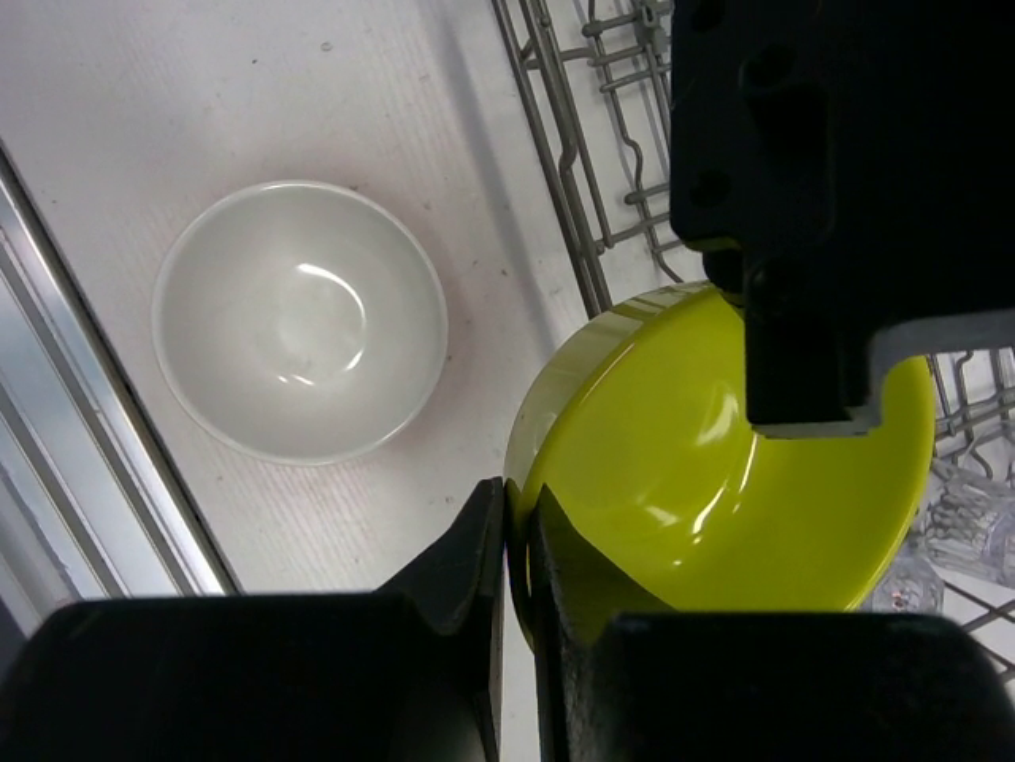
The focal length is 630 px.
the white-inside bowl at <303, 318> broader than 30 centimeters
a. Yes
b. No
b
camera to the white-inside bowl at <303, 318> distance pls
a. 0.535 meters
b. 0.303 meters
b
